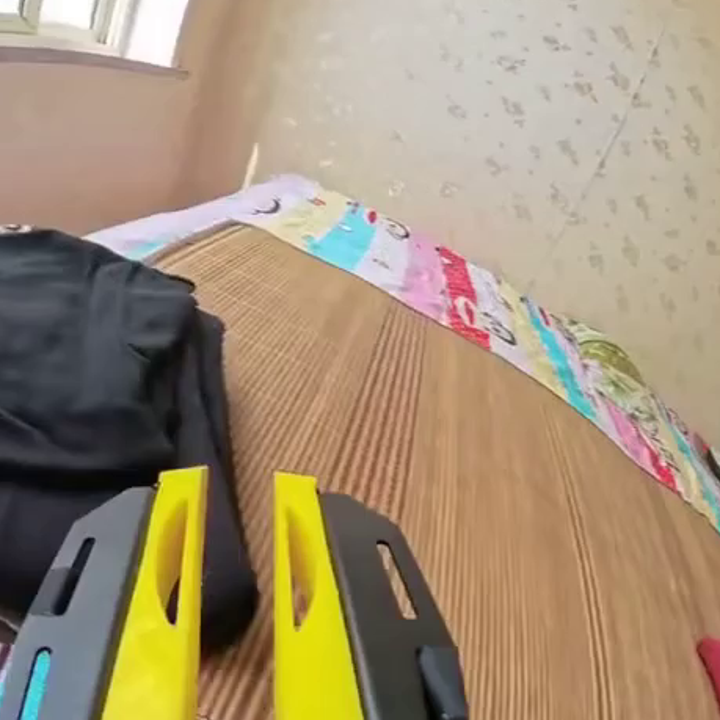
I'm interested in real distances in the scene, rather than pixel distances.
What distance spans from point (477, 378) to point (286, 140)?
1.394m

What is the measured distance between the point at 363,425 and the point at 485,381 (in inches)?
16.90

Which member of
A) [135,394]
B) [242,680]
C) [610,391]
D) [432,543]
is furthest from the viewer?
[610,391]

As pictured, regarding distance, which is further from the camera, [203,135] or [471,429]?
[203,135]

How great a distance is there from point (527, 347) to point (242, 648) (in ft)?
4.102

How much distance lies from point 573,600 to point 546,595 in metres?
0.059

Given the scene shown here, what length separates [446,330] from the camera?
42.72 inches

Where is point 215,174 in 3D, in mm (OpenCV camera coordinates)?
(-589, -854, 1884)

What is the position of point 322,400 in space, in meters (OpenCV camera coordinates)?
(-0.051, 0.055, 0.610)

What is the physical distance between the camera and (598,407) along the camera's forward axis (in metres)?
1.327

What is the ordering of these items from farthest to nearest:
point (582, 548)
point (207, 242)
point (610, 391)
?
point (610, 391) → point (207, 242) → point (582, 548)

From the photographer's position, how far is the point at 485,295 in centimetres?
158.3

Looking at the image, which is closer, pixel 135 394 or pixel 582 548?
pixel 135 394

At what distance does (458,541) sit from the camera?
51.1 centimetres

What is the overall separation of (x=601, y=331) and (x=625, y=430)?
689mm

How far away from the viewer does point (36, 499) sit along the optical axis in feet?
0.820

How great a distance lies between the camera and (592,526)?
27.78 inches

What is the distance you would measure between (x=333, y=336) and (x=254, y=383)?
0.242 metres

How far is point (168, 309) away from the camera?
1.465 ft

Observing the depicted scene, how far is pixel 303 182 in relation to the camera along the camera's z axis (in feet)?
5.817

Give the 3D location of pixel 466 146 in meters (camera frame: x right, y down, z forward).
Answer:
(0.445, -0.847, 1.712)

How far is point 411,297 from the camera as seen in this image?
45.99 inches
